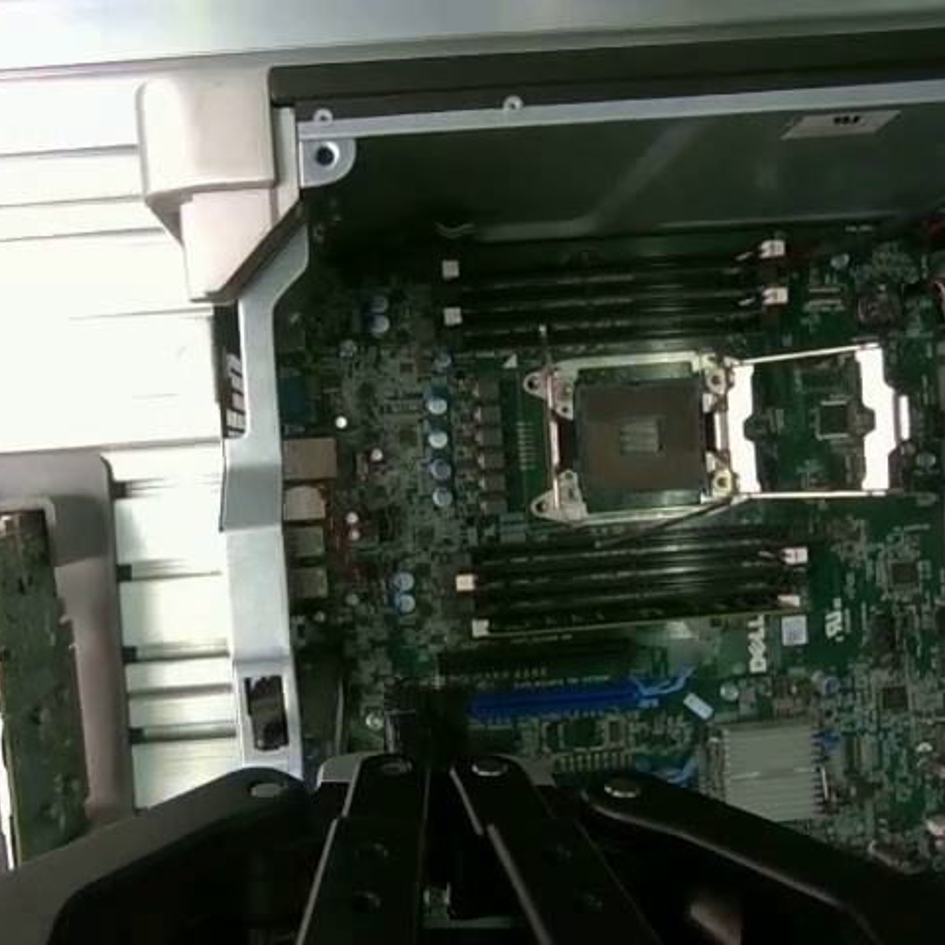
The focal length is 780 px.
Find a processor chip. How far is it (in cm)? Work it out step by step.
Location: (640, 432)
Edges: (578, 439), (704, 432)
Size in pixels = √((704 - 578)² + (439 - 432)²) = 126 px
Physical size ≈ 5.8 cm
Depth = focal length · physical size / size in pixels = 780 · 5.8 / 126 = 35.9 cm
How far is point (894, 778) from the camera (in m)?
0.361
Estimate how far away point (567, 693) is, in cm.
35.4
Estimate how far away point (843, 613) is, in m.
0.359
